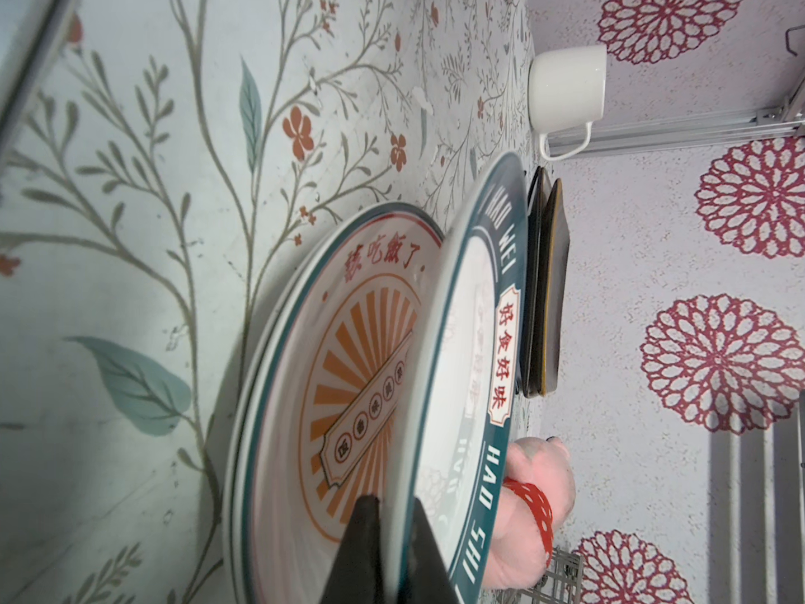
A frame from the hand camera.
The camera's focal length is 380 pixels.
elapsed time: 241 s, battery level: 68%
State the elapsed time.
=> The elapsed time is 241 s.
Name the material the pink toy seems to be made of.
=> Soft plush fabric
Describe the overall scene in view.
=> Plates with printed Chinese characters are on a surface covered in a floral pattern, with one plate tilted up near the dark gripper fingers. A white mug, some dark flat items and a pink plush toy with a red polka-dot scarf are further back. The pale wall behind is decorated with red, lacy flower-like circles.
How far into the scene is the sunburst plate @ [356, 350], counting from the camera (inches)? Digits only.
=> 6.2
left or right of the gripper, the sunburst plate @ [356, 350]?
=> left
